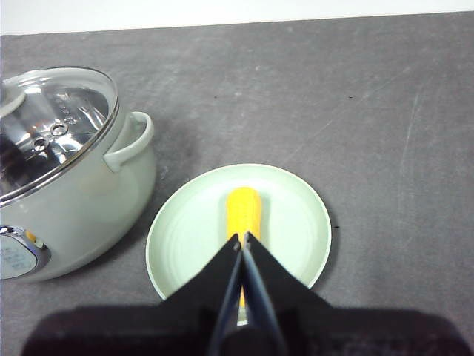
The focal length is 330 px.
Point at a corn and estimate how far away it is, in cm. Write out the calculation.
Position in the image: (244, 209)
Endpoints: (227, 216), (260, 216)
Apparent size = 260 - 227 = 33 px
Physical size ≈ 3.6 cm
Depth = focal length * physical size / apparent size = 330 * 3.6 / 33 = 36.0 cm
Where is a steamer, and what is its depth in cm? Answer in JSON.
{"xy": [111, 192], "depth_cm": 34.7}
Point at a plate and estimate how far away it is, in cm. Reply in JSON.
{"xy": [296, 223], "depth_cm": 37.9}
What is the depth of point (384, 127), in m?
0.469
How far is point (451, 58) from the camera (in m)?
0.550
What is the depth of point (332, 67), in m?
0.589
